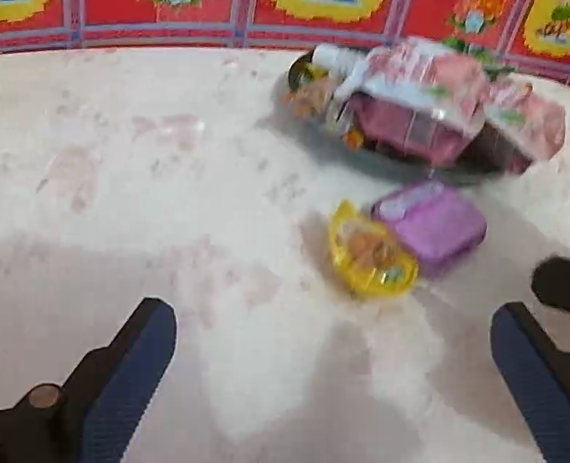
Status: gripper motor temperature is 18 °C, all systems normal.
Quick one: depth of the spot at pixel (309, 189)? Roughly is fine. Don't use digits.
Twenty-four centimetres.
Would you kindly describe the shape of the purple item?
Boxy with rounded corners.
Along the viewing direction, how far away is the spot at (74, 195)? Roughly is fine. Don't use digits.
Twenty-one centimetres.
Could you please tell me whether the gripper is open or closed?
It is open.
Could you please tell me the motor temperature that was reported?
The reported gripper motor temperature is 18 °C.
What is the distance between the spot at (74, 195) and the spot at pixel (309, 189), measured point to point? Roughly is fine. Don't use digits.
Twelve centimetres.
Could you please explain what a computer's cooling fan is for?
A cooling fan moves air through the computer to carry heat away from its parts.
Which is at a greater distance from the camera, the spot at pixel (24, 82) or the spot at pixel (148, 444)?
The spot at pixel (24, 82).
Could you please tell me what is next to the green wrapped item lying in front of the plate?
The wrapper is yellow, not green; a purple item is beside it.
